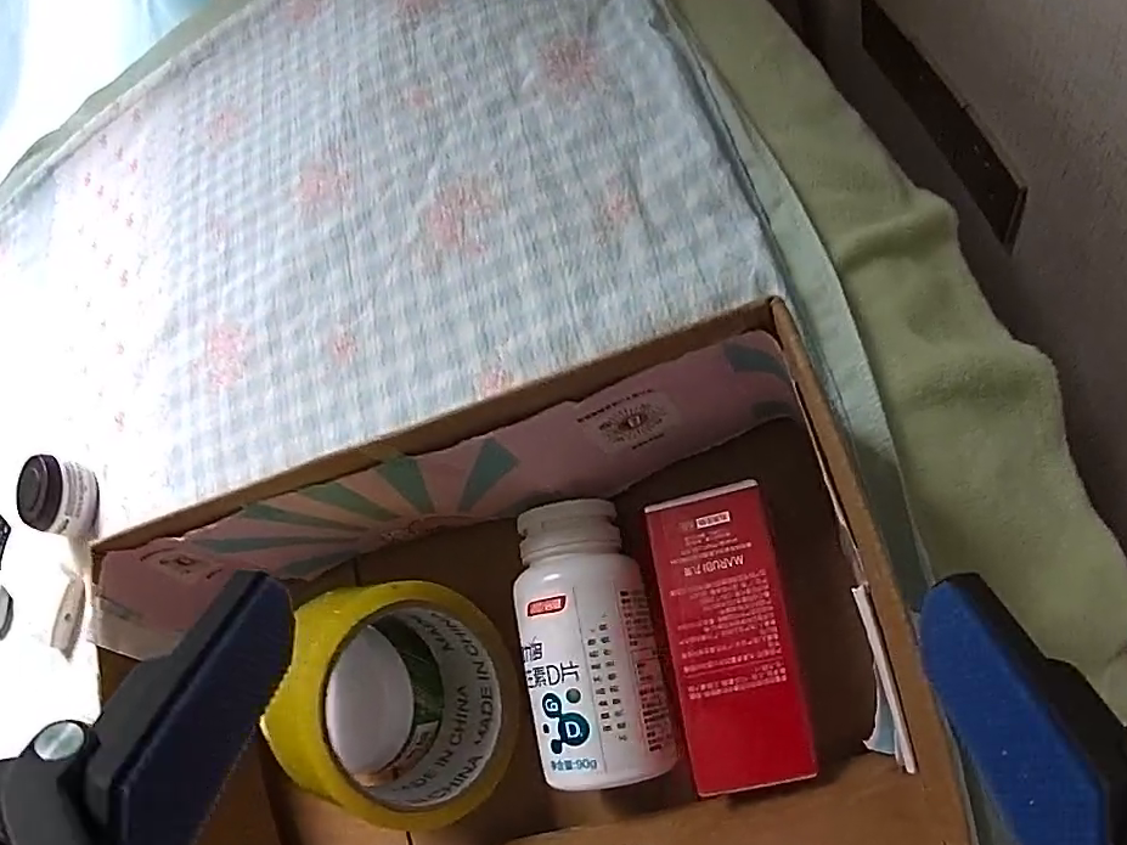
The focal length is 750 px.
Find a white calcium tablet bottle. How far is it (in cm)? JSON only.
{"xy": [603, 730], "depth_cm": 21.8}
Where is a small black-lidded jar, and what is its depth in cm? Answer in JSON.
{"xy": [56, 494], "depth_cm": 36.2}
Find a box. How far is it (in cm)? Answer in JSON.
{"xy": [711, 555], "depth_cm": 22.8}
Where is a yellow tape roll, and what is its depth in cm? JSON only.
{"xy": [468, 708], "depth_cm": 25.1}
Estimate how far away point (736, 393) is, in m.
0.233
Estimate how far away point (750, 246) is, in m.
0.301
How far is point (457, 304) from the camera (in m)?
0.342
